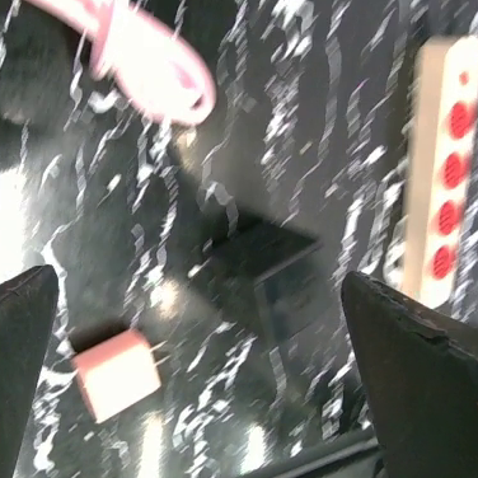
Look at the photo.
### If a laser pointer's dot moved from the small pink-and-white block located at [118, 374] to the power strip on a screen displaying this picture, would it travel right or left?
Right.

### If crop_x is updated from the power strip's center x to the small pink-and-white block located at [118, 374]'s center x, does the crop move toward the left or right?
Left.

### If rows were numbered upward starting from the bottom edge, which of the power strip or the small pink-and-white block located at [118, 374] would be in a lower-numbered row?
The small pink-and-white block.

